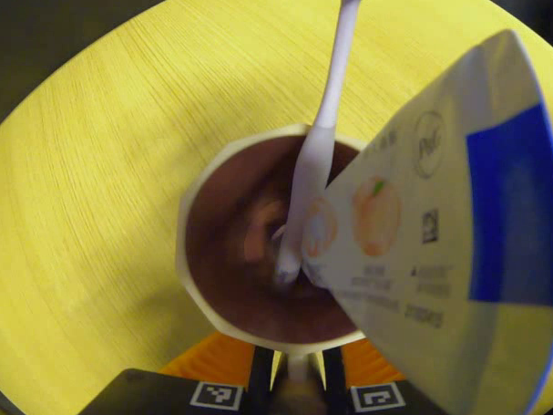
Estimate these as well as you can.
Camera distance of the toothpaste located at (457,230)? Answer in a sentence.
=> The camera depth at the toothpaste located at (457,230) is 3.8 cm.
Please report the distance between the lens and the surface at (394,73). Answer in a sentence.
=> From where the picture was taken, the surface at (394,73) is about 21.0 cm away.
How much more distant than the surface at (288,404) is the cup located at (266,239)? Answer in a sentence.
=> The distance from the camera to the cup located at (266,239) exceeds that to the surface at (288,404) by 8.9 cm.
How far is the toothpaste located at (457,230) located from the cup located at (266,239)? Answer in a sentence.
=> In the real scene, the toothpaste located at (457,230) and the cup located at (266,239) are separated by 12.5 cm, point to point.
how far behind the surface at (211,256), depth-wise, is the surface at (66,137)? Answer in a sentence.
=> The camera's distance to the surface at (66,137) is greater than its distance to the surface at (211,256) by 11.3 cm.
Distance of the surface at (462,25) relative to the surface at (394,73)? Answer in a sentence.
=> The direct distance between the surface at (394,73) and the surface at (462,25) works out to 15.1 cm.
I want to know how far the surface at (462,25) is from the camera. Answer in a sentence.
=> In camera coordinates, the surface at (462,25) has a depth of 21.9 cm.
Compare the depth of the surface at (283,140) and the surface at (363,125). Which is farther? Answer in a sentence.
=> Checking the surface at (283,140) against the surface at (363,125), the farther from the camera turns out to be the surface at (363,125).
